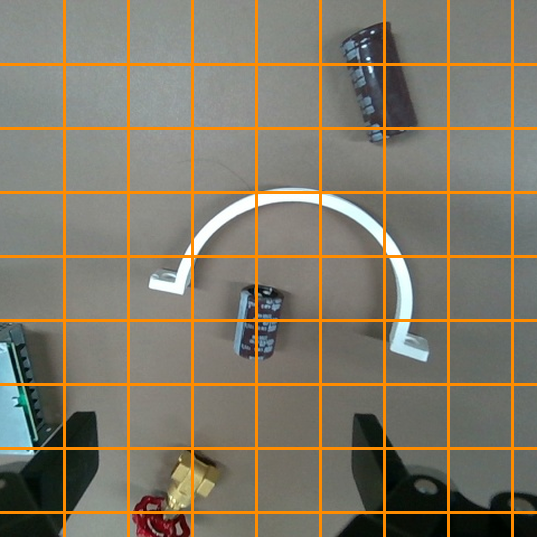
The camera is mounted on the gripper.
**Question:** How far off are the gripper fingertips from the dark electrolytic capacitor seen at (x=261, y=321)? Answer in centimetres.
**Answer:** 13.6 cm.

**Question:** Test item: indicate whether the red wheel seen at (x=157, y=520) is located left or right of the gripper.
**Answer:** Left.

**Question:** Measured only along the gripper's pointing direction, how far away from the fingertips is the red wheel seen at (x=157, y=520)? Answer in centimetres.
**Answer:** 18.1 cm.

